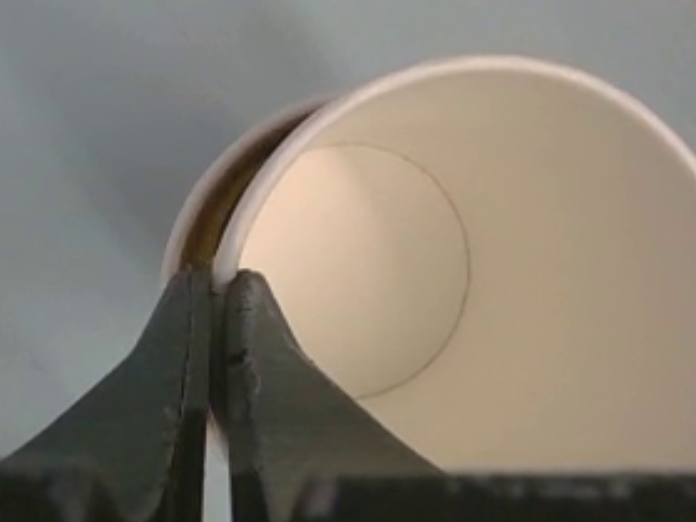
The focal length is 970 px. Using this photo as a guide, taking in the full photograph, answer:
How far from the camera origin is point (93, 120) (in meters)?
0.319

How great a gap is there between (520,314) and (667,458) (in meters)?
0.050

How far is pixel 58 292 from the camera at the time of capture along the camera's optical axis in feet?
1.056

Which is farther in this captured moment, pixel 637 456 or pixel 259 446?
pixel 637 456

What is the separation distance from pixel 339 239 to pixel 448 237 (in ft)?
0.084

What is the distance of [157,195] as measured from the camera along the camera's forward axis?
0.325 m

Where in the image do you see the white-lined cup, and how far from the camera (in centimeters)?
[520, 282], 21.5 centimeters

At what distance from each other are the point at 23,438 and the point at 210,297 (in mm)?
222

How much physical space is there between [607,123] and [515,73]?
0.019 m

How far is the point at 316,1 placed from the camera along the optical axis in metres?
0.328

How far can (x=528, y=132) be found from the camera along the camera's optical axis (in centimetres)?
18.3

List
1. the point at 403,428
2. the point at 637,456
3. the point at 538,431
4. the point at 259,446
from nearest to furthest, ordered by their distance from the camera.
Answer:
1. the point at 259,446
2. the point at 637,456
3. the point at 538,431
4. the point at 403,428

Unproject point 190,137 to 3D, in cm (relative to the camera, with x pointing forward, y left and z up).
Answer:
(32.5, 5.4, 4.2)

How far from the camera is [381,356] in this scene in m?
0.232

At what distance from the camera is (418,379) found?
23.3cm

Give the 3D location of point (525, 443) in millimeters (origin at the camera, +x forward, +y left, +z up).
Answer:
(200, -34, -35)

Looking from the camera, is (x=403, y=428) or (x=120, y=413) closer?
(x=120, y=413)

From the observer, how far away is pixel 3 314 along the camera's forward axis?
1.049 ft
